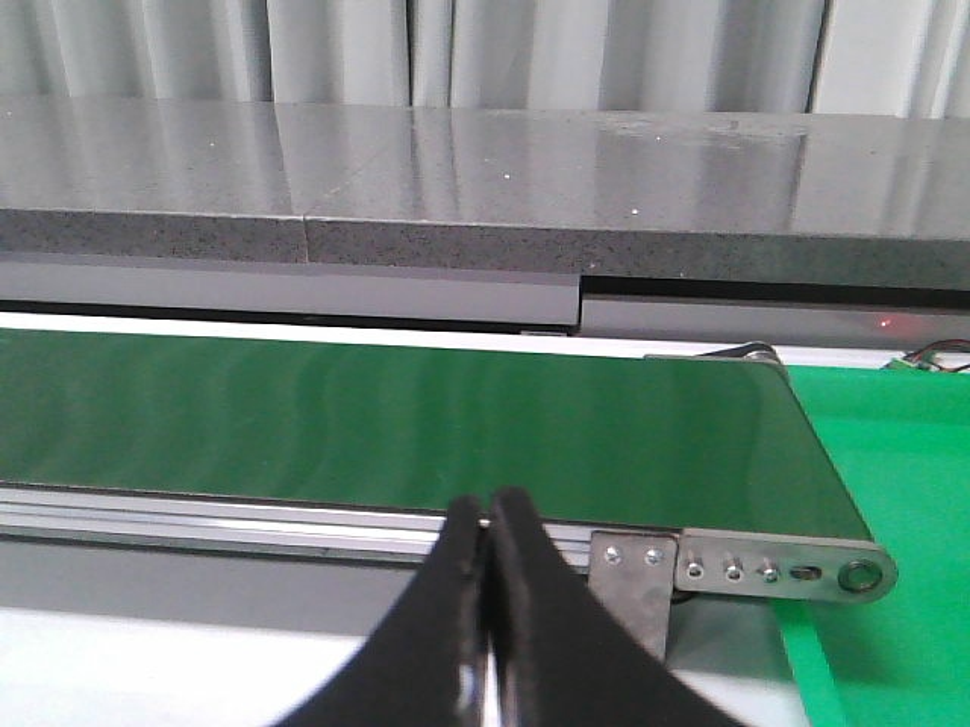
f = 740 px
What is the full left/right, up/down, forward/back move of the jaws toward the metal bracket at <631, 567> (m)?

right: 0.057, down: 0.119 and forward: 0.155

